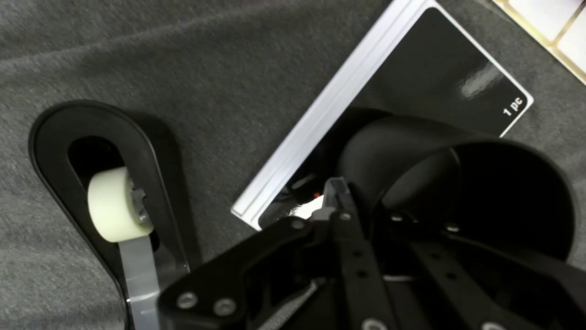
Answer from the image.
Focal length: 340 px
Input: What is the depth value of the cup near (389, 142)?
Output: 17.5 centimetres.
Input: What is the depth value of the spot at (279, 200)?
Output: 24.3 centimetres.
Input: What is the depth value of the spot at (91, 80)?
Output: 22.3 centimetres.
Input: What is the depth value of the spot at (393, 174)?
Output: 14.2 centimetres.
Input: What is the depth value of the spot at (87, 217)?
Output: 19.3 centimetres.
Input: What is the depth value of the spot at (246, 226)?
Output: 25.7 centimetres.
Input: depth of the spot at (457, 102)
Output: 23.6 centimetres.
